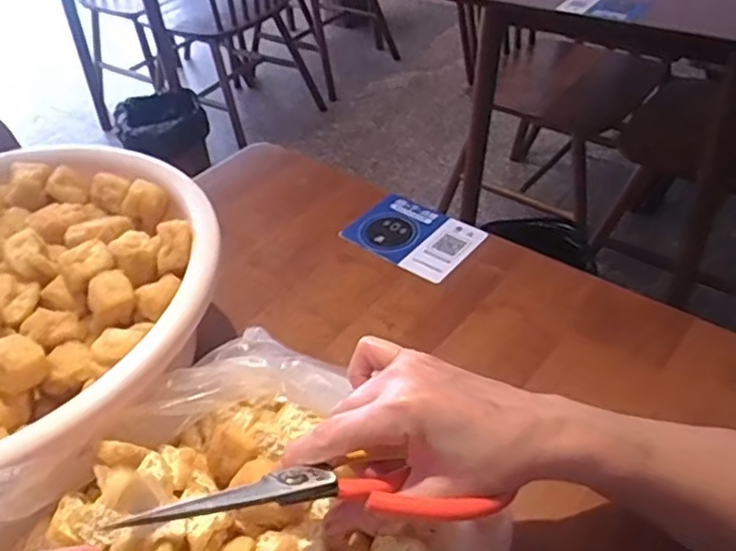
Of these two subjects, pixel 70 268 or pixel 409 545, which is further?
pixel 70 268

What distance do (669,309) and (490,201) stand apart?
1.380 metres

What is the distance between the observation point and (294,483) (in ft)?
0.996

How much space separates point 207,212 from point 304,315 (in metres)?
0.137

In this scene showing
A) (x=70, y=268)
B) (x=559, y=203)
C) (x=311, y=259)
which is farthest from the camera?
(x=559, y=203)

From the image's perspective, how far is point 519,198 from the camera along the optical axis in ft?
5.571

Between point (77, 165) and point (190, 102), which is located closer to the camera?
point (77, 165)

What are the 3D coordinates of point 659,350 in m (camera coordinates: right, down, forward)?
(0.226, 0.058, 0.489)

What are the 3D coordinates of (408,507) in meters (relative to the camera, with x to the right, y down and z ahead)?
(0.020, 0.112, 0.304)

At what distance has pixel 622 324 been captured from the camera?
1.697 ft

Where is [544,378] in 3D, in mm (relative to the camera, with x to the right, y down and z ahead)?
(139, 81, 496)

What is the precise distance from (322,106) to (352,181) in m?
2.008

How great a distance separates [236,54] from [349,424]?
269.8 cm

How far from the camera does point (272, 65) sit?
2771 mm

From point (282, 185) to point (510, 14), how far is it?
64.7 cm

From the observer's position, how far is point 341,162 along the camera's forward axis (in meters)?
2.310

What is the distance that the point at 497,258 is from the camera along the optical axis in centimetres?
59.3

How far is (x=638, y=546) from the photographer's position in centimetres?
38.1

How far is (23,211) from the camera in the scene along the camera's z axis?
0.511 m

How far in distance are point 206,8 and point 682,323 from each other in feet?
6.722

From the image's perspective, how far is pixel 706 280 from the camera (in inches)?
55.02

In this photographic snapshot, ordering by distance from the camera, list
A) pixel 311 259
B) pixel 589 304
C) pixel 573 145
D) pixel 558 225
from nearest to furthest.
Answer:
pixel 589 304 < pixel 311 259 < pixel 558 225 < pixel 573 145
